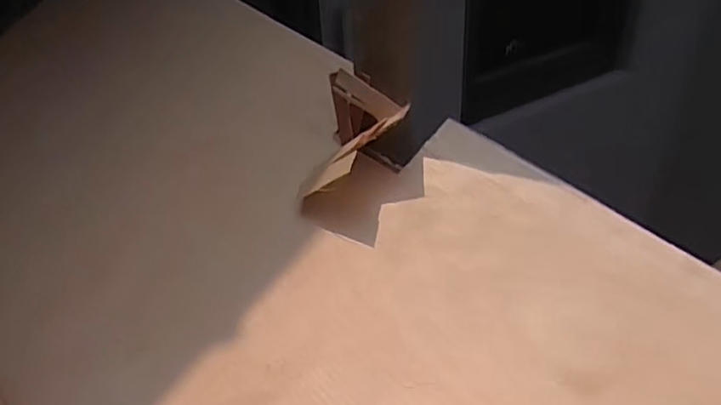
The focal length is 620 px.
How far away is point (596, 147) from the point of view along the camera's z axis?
6.277ft

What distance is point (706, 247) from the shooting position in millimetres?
1887

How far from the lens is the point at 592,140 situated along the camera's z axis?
190.4 cm

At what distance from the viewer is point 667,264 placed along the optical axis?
1.446 feet

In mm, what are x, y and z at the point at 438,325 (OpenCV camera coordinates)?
(60, 95, 479)

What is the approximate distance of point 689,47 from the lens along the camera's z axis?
5.760ft

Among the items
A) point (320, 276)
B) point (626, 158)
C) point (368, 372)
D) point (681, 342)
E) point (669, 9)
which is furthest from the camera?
point (626, 158)

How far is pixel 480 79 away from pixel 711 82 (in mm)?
678

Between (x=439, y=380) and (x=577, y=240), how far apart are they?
0.486 ft

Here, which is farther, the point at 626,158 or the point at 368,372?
the point at 626,158

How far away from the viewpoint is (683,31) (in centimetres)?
174.5

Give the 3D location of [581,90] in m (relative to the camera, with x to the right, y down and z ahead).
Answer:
(0.666, -0.338, 1.868)

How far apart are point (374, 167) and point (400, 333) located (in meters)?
0.161

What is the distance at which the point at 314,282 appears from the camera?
0.532m

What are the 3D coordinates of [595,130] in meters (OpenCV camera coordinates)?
(0.720, -0.220, 1.896)

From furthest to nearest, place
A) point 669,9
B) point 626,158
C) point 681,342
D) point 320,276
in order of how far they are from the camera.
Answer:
point 626,158 → point 669,9 → point 320,276 → point 681,342

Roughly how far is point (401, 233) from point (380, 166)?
0.074m

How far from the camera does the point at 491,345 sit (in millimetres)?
457

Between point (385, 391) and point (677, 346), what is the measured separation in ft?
0.671

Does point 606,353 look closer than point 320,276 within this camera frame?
Yes

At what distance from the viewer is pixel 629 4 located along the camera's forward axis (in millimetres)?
1744

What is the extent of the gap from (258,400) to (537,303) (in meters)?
0.229

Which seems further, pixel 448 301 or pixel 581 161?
pixel 581 161
